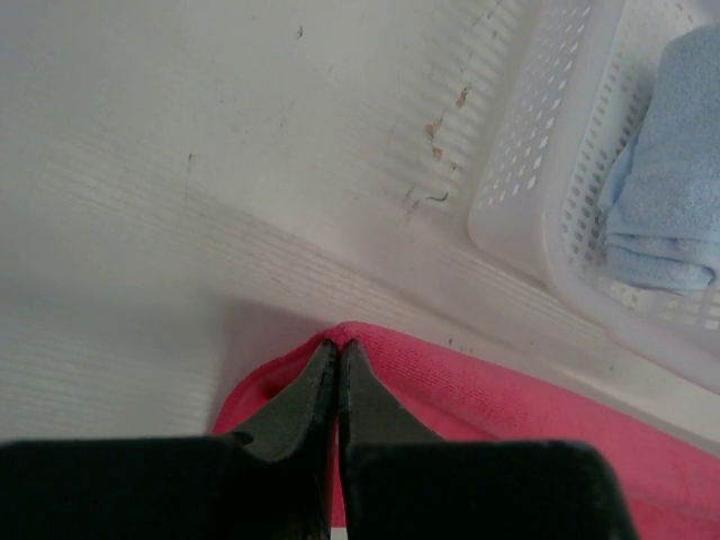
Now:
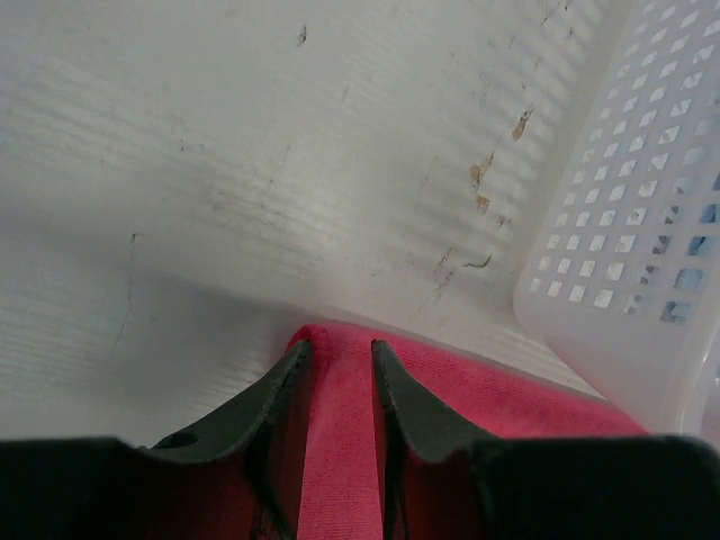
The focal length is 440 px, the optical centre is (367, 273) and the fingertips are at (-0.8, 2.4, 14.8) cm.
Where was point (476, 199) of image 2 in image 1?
[432, 149]
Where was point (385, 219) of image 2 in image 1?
[361, 159]
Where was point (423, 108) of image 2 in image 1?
[387, 82]
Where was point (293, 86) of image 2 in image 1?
[294, 64]
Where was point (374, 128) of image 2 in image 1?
[351, 94]
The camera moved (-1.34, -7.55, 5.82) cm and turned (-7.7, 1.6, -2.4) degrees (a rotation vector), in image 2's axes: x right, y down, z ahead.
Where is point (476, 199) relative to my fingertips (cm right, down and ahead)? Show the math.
Same point in image 1: (432, 149)
Lens distortion: small
Without the rotation = (432, 149) rotated by (7.7, -1.6, 2.4) degrees = (429, 86)
Shift in y = 86 − 199 = -113 px
Pixels from centre = 86 − 273 = -187 px
Depth = (focal length × move down − pixels from centre × move ahead) / shift = (440 × (-7.55) − (-187) × 5.82) / (-113) = (-3322 − (-1088.34)) / (-113) = -2233.66 / (-113) = 19.8 cm
Right of the camera = (x − centre x) × depth / focal length = (476 − 367) × 19.8 / 440 = 4.9 cm
Down from the camera = (y − centre y) × depth / focal length = (199 − 273) × 19.8 / 440 = -3.3 cm
From the fingertips = (right, down, depth) − fingertips = (4.9, -3.3, 19.8) − (-0.8, 2.4, 14.8) = (5.7, -5.7, 5.0) cm
If I closed now, would that point be between the fingertips? no
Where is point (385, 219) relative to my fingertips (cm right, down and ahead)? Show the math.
Same point in image 1: (361, 159)
Lens distortion: small
Without the rotation = (361, 159) rotated by (7.7, -1.6, 2.4) degrees = (354, 93)
Shift in y = 93 − 219 = -126 px
Pixels from centre = 93 − 273 = -180 px
Depth = (focal length × move down − pixels from centre × move ahead) / shift = (440 × (-7.55) − (-180) × 5.82) / (-126) = (-3322 − (-1047.6)) / (-126) = -2274.4 / (-126) = 18.1 cm
Right of the camera = (x − centre x) × depth / focal length = (385 − 367) × 18.1 / 440 = 0.7 cm
Down from the camera = (y − centre y) × depth / focal length = (219 − 273) × 18.1 / 440 = -2.2 cm
From the fingertips = (right, down, depth) − fingertips = (0.7, -2.2, 18.1) − (-0.8, 2.4, 14.8) = (1.5, -4.6, 3.3) cm
If I closed now, would that point be between the fingertips? no
